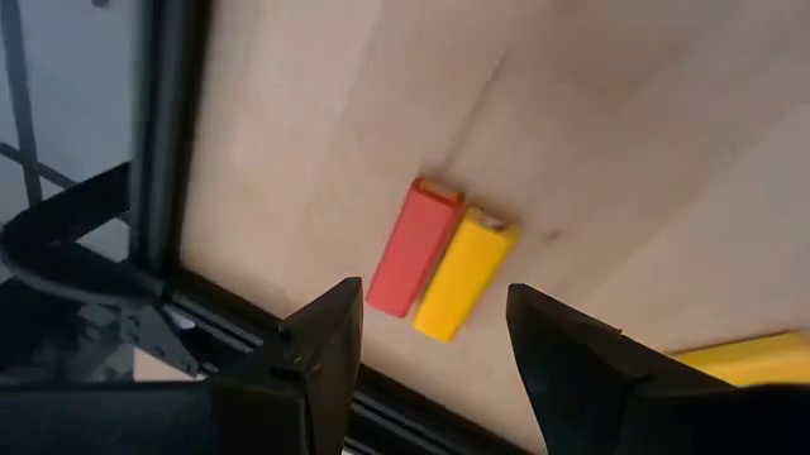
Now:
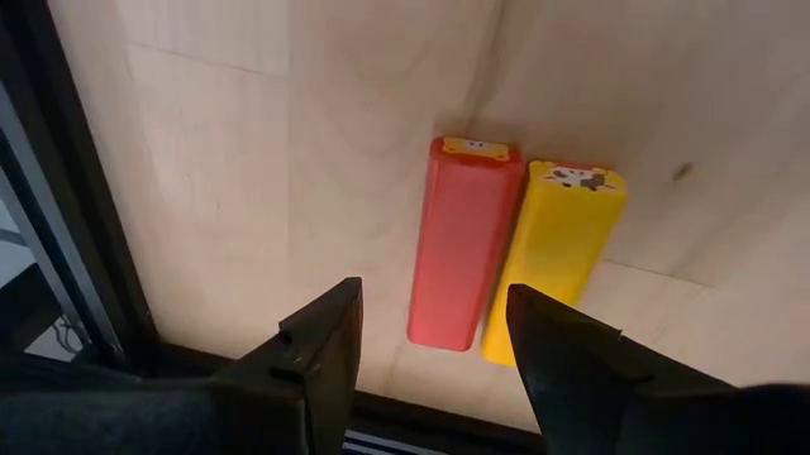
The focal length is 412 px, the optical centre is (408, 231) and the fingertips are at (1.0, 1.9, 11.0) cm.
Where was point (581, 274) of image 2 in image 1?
[481, 283]
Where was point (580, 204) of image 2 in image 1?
[489, 238]
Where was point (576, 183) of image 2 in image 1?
[490, 226]
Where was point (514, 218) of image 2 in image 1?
[450, 238]
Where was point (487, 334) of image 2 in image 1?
[418, 310]
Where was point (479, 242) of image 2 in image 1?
[425, 248]
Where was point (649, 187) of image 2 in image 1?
[535, 239]
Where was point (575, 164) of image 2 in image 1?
[494, 214]
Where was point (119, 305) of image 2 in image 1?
[170, 216]
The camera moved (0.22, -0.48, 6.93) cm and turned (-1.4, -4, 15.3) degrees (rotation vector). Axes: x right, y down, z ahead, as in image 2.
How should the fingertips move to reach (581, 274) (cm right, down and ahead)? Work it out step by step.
Same point in image 1: (481, 283)
Lens distortion: small
Without the rotation = (481, 283) rotated by (1.4, 4, -15.3) degrees = (521, 248)
Shift in x = 521 − 581 = -60 px
Pixels from centre = 521 − 408 = 113 px
Depth = (focal length × move right − pixels from centre × move ahead) / shift = (412 × 0.22 − 113 × 6.93) / (-60) = (90.64 − 783.09) / (-60) = -692.45 / (-60) = 11.5 cm
Right of the camera = (x − centre x) × depth / focal length = (581 − 408) × 11.5 / 412 = 4.8 cm
Down from the camera = (y − centre y) × depth / focal length = (274 − 231) × 11.5 / 412 = 1.2 cm
From the fingertips = (right, down, depth) − fingertips = (4.8, 1.2, 11.5) − (1.0, 1.9, 11.0) = (3.8, -0.7, 0.5) cm
Between the fingers? maybe
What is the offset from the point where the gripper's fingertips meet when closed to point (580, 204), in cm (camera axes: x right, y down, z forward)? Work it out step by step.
Same point in image 1: (489, 238)
Lens distortion: small
Without the rotation = (489, 238) rotated by (1.4, 4, -15.3) degrees = (517, 202)
Shift in x = 517 − 580 = -63 px
Pixels from centre = 517 − 408 = 109 px
Depth = (focal length × move right − pixels from centre × move ahead) / shift = (412 × 0.22 − 109 × 6.93) / (-63) = (90.64 − 755.37) / (-63) = -664.73 / (-63) = 10.6 cm
Right of the camera = (x − centre x) × depth / focal length = (580 − 408) × 10.6 / 412 = 4.4 cm
Down from the camera = (y − centre y) × depth / focal length = (204 − 231) × 10.6 / 412 = -0.7 cm
From the fingertips = (right, down, depth) − fingertips = (4.4, -0.7, 10.6) − (1.0, 1.9, 11.0) = (3.4, -2.6, -0.4) cm
Between the fingers? no
